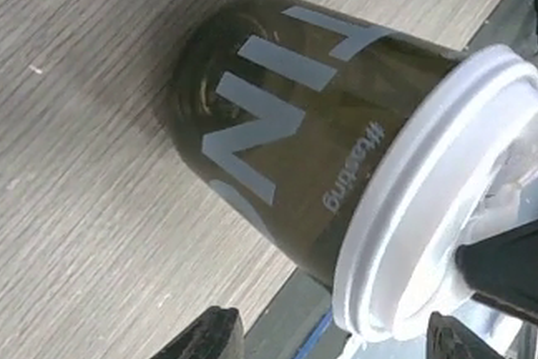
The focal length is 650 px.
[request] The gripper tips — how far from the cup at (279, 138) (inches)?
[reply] I estimate 2 inches.
